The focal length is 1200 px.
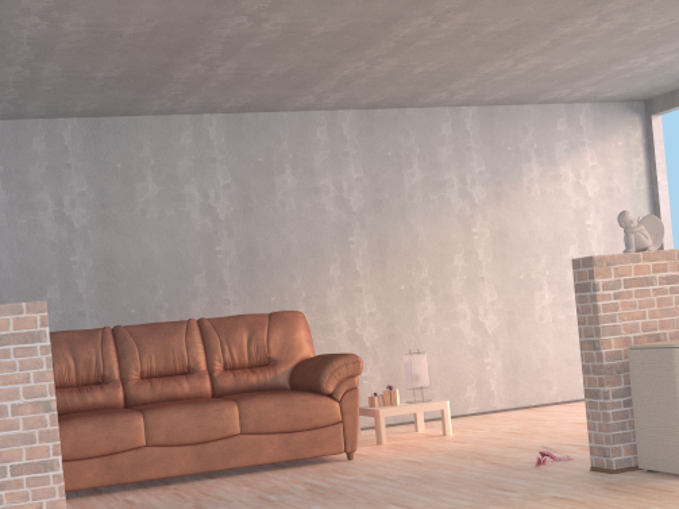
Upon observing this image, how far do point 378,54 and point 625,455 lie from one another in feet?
9.96

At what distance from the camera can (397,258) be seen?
30.7ft

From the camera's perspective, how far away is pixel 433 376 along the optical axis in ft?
30.8

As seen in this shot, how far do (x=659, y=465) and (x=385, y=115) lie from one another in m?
4.57

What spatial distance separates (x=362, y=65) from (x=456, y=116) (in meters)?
2.05

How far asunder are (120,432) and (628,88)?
16.5ft

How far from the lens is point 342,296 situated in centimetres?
918

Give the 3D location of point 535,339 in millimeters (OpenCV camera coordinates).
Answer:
(1598, 694, 9704)

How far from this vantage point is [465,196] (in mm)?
9592

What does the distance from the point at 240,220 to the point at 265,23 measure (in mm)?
2711

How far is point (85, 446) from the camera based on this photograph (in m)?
6.73

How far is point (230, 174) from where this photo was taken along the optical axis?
8.97m

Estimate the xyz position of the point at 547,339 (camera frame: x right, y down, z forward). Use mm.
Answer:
(1704, 697, 9742)

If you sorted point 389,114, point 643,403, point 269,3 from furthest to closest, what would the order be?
point 389,114 > point 269,3 > point 643,403

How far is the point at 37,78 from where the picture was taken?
7286 millimetres

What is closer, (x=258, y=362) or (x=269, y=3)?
(x=269, y=3)

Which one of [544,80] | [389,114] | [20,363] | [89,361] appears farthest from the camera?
[389,114]

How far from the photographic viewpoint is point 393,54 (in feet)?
24.6

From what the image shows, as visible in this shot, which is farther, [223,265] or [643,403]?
[223,265]

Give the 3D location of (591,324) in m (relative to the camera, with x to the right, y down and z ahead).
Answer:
(1.23, 0.34, 5.79)

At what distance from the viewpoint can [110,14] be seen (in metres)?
6.01

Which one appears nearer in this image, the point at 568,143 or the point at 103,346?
the point at 103,346

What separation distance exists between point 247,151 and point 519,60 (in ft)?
7.21
